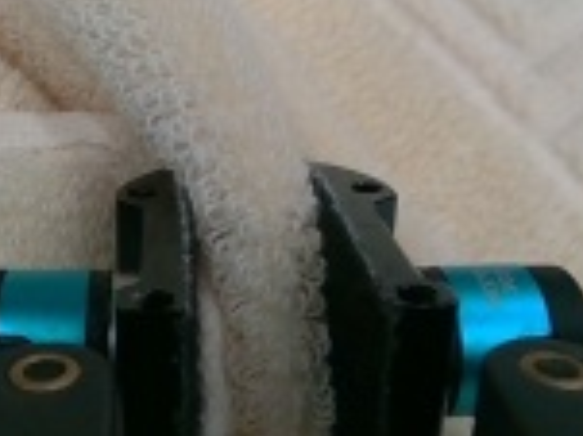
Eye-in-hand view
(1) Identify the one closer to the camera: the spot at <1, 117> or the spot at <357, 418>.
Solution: Between the spot at <1, 117> and the spot at <357, 418>, the one more in the foreground is the spot at <357, 418>.
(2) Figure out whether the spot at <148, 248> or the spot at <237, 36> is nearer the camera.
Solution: In the comparison between the spot at <237, 36> and the spot at <148, 248>, the closer to the camera is the spot at <148, 248>.
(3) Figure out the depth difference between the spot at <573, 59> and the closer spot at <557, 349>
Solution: Taking the spot at <557, 349> as the reference, the spot at <573, 59> is farther away by 90 millimetres.
